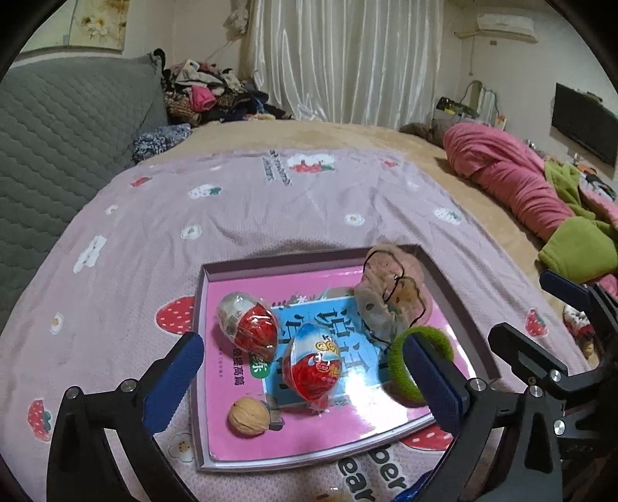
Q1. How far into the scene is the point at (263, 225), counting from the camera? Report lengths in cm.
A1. 37.1 centimetres.

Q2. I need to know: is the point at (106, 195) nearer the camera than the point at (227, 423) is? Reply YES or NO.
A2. NO.

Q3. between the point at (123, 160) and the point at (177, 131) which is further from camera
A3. The point at (177, 131).

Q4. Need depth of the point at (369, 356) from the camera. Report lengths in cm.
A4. 22.9 centimetres.

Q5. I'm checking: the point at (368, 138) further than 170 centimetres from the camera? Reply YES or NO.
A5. NO.

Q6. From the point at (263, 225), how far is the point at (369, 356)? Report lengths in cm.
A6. 25.0 centimetres.

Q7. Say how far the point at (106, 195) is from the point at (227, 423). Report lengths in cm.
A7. 61.2 centimetres.

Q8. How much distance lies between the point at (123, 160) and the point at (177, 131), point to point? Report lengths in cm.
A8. 33.3 centimetres.

